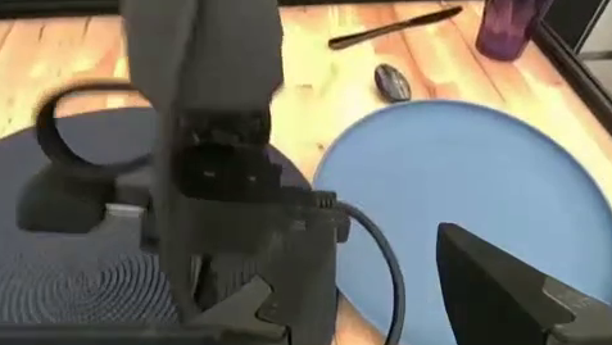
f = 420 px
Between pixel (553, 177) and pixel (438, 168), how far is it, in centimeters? About 11.1 cm.
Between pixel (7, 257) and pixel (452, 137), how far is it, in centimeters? About 40.1 cm.
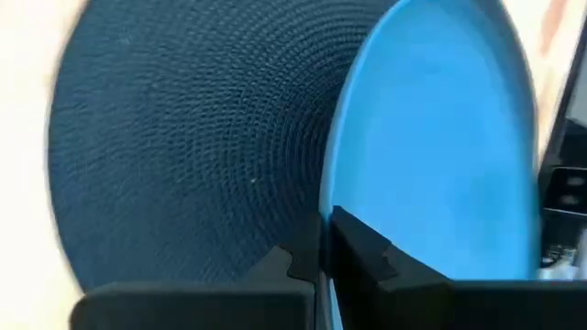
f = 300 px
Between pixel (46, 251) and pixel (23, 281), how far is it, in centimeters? About 1.7 cm.
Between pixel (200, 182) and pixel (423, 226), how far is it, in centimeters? About 13.3 cm.
